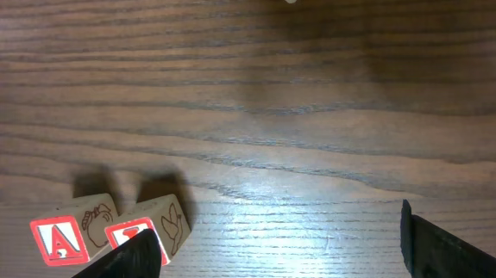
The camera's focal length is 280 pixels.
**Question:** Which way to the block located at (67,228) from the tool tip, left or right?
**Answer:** left

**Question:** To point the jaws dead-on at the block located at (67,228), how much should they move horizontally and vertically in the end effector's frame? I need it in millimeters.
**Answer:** left: 115 millimeters, down: 35 millimeters

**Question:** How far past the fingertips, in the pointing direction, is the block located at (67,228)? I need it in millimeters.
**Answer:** approx. 48 millimeters

